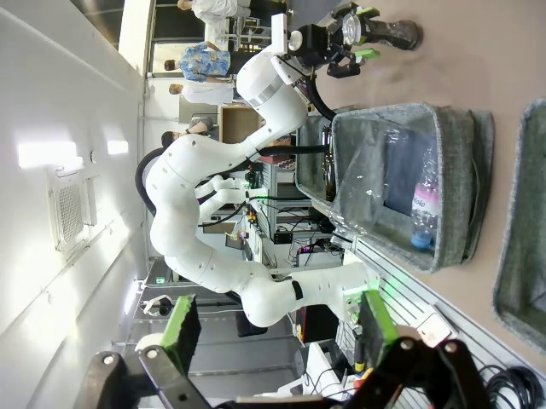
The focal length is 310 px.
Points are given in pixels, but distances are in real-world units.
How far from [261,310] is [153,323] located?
4.007 m

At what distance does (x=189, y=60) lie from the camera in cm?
349.8

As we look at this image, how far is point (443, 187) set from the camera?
0.316 m

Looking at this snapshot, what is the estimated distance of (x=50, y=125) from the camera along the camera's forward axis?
209.7cm

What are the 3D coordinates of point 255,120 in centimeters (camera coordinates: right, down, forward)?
(-15.2, -75.9, 250.6)

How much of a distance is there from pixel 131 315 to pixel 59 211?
7.796 feet

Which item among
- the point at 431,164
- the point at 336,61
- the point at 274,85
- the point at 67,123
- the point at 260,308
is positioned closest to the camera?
the point at 431,164

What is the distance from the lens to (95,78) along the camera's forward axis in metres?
2.984

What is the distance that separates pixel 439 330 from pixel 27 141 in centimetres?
265.9

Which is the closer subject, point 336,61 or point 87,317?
point 336,61

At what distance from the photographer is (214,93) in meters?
4.277

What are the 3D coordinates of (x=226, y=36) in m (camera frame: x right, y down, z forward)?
(-0.744, -2.757, 4.260)

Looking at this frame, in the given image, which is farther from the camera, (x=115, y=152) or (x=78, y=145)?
(x=115, y=152)

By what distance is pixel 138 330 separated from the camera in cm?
386.9

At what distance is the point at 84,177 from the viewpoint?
2880 millimetres

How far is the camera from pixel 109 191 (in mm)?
3739

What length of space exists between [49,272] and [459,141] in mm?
2770

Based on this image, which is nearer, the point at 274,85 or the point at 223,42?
the point at 274,85

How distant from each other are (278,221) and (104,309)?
7.944ft

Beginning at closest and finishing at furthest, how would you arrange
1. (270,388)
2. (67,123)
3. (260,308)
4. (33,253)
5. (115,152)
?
(260,308) < (33,253) < (67,123) < (270,388) < (115,152)

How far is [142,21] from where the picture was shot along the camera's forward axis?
4609mm

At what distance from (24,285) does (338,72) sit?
7.706 ft

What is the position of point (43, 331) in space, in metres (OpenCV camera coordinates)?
(-1.742, 0.915, 1.709)
